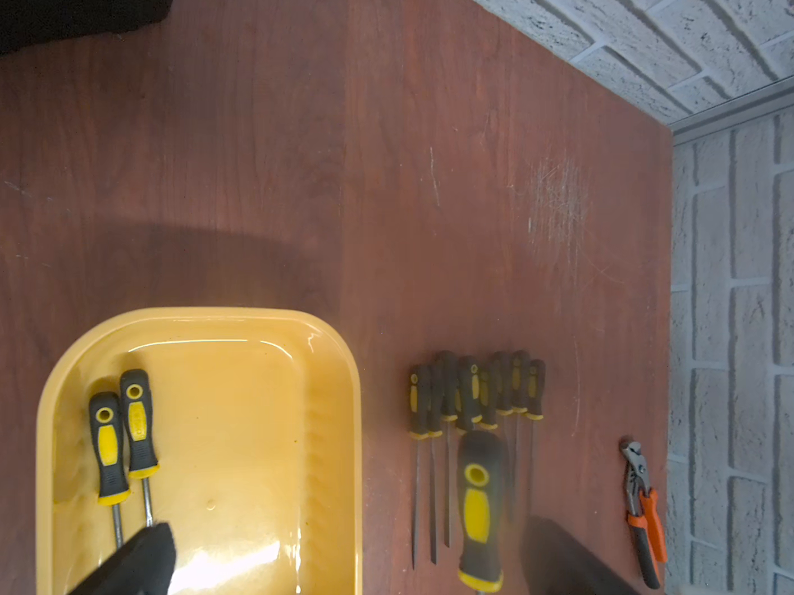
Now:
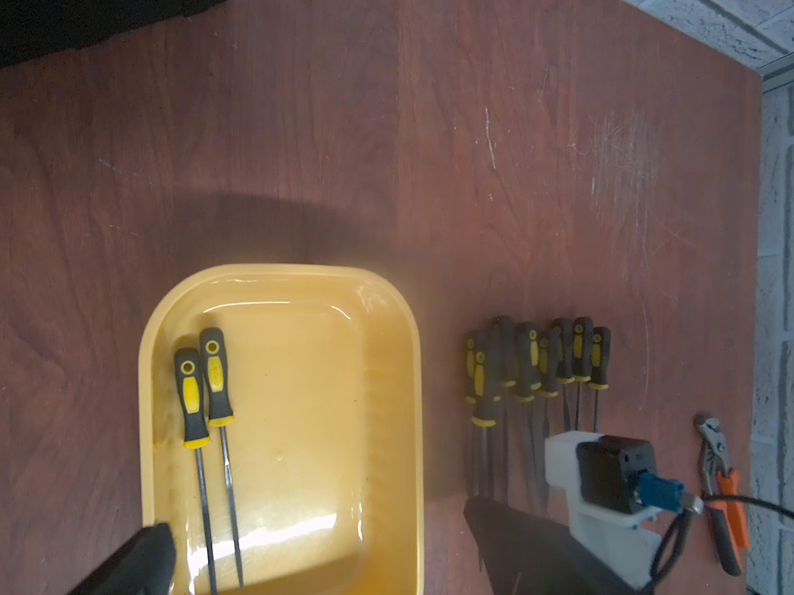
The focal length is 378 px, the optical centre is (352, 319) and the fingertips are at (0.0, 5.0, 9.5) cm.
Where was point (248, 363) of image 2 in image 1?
[177, 405]
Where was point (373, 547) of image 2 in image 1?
out of view
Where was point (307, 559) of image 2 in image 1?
out of view
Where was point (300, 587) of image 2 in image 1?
out of view
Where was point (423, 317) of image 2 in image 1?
[366, 354]
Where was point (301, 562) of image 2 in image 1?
out of view
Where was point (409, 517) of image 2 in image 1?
[347, 562]
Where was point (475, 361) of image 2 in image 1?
[419, 394]
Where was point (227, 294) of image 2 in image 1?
[155, 332]
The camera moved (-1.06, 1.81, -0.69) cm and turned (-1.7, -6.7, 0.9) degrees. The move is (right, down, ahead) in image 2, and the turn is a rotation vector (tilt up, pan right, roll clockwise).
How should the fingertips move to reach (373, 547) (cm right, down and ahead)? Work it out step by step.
Same point in image 1: out of view, so can't triangulate
Estimated depth ≈ 29.2 cm
Right of the camera ≈ 1.7 cm
Down from the camera ≈ 16.5 cm
From the fingertips = (right, down, depth) − fingertips = (1.7, 16.5, 29.2) − (0.0, 5.0, 9.5) = (1.7, 11.5, 19.7) cm
Between the fingers? no
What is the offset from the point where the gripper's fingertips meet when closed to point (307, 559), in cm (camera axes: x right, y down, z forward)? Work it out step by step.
Same point in image 1: out of view, so can't triangulate
Estimated depth ≈ 28.7 cm
Right of the camera ≈ -3.4 cm
Down from the camera ≈ 17.1 cm
From the fingertips = (right, down, depth) − fingertips = (-3.4, 17.1, 28.7) − (0.0, 5.0, 9.5) = (-3.4, 12.1, 19.2) cm
Between the fingers? no
